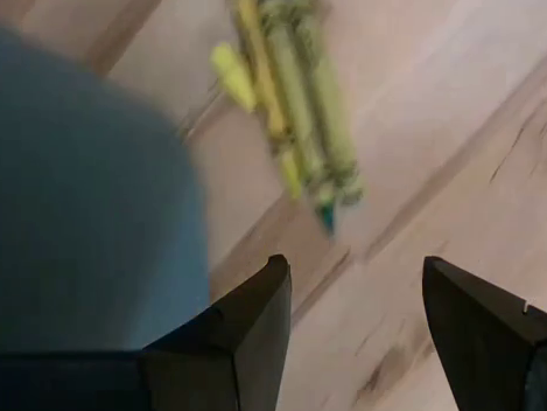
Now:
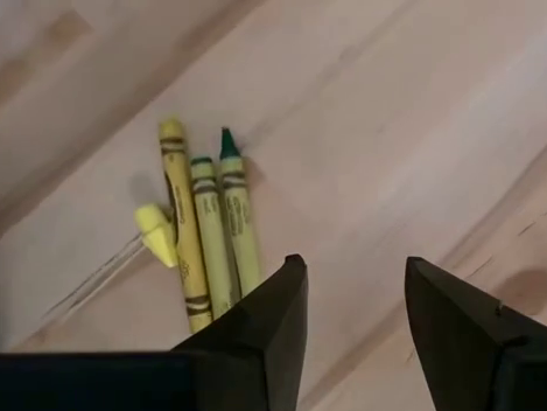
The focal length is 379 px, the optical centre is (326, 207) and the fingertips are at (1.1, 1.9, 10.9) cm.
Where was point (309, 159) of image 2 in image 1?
out of view
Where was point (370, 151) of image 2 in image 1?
out of view
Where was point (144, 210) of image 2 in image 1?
[219, 52]
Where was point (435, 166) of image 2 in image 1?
out of view
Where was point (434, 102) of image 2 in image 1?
out of view
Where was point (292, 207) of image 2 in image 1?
[365, 35]
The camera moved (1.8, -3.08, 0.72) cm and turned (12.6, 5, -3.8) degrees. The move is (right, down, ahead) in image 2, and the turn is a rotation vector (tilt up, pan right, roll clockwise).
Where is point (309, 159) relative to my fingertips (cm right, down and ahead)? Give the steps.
Match in image 1: out of view, so can't triangulate
Depth: about 14.7 cm
Right of the camera = (x - centre x) * depth / focal length = (309 - 326) * 14.7 / 379 = -0.7 cm
Down from the camera = (y - centre y) * depth / focal length = (159 - 207) * 14.7 / 379 = -1.9 cm
Offset = (right, down, depth) - fingertips = (-0.7, -1.9, 14.7) - (1.1, 1.9, 10.9) = (-1.8, -3.8, 3.8) cm
Is that point where the fingertips would close? no
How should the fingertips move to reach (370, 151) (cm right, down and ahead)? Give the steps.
Match in image 1: out of view, so can't triangulate
Depth: about 14.7 cm
Right of the camera = (x - centre x) * depth / focal length = (370 - 326) * 14.7 / 379 = 1.7 cm
Down from the camera = (y - centre y) * depth / focal length = (151 - 207) * 14.7 / 379 = -2.2 cm
Offset = (right, down, depth) - fingertips = (1.7, -2.2, 14.7) - (1.1, 1.9, 10.9) = (0.6, -4.1, 3.8) cm
Is that point where the fingertips would close? no
